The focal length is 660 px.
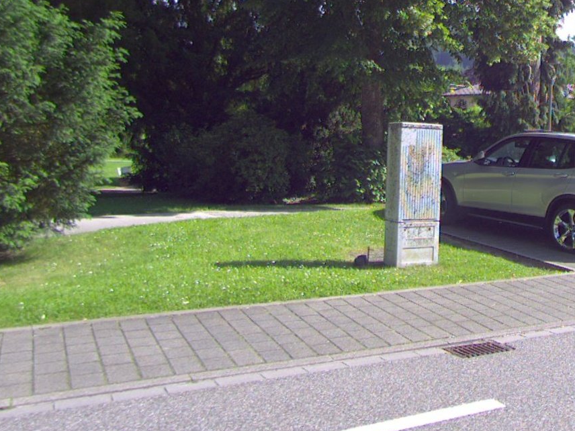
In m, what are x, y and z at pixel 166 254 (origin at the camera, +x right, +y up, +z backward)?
(-1.41, -0.43, -8.42)

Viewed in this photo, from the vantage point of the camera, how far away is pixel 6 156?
10817 millimetres

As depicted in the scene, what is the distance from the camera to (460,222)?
36.5 feet

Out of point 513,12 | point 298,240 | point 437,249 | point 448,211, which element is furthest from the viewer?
point 513,12

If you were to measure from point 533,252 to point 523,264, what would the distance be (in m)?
0.83

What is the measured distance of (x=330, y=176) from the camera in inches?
756

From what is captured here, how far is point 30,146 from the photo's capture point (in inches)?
354

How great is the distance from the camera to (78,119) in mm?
9105

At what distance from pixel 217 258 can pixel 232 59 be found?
21686 millimetres

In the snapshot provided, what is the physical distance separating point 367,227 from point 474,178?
1.99 meters

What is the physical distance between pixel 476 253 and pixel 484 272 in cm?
97

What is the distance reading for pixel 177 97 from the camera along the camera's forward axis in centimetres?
2746

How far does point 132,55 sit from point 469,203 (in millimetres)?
16996

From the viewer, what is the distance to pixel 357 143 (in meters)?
19.1

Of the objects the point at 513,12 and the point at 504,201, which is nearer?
the point at 504,201

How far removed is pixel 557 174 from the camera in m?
9.07

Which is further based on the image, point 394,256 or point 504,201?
point 504,201

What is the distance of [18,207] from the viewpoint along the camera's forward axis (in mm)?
8950

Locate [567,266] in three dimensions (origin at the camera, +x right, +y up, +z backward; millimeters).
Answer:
(3402, -624, -7708)

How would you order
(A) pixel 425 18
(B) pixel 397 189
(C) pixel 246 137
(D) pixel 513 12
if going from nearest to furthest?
(B) pixel 397 189, (A) pixel 425 18, (D) pixel 513 12, (C) pixel 246 137

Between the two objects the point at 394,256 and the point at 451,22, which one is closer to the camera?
the point at 394,256

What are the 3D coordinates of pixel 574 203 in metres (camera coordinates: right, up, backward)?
(4.04, 0.14, -8.86)

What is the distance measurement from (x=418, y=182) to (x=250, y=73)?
21.8m
